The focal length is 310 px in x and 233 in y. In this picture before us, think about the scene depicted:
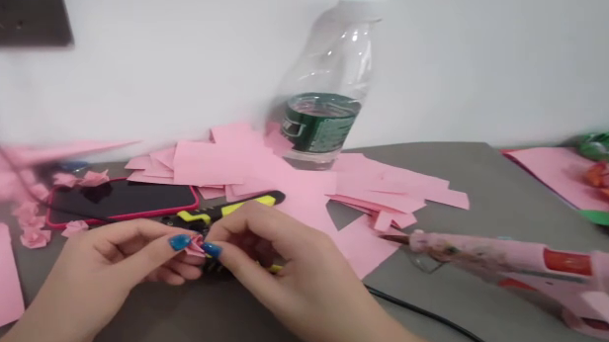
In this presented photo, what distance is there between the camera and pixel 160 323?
0.673 ft

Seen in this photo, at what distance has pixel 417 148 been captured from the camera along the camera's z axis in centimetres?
47.8

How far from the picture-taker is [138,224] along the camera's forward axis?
19.1cm

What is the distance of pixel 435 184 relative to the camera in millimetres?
415

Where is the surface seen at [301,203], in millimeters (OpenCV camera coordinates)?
(-4, 43, 342)

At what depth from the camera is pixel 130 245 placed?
0.195 meters

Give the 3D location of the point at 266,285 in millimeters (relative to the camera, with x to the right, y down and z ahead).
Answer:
(-22, 88, 190)

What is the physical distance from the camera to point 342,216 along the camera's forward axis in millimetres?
343

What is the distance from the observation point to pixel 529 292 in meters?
0.329

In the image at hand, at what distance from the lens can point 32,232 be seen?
20.1 centimetres

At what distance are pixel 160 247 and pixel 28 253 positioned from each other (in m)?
0.139

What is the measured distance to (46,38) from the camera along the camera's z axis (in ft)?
0.588

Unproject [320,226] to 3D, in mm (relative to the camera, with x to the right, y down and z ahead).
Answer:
(12, 69, 329)

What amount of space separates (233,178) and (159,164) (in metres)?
0.086
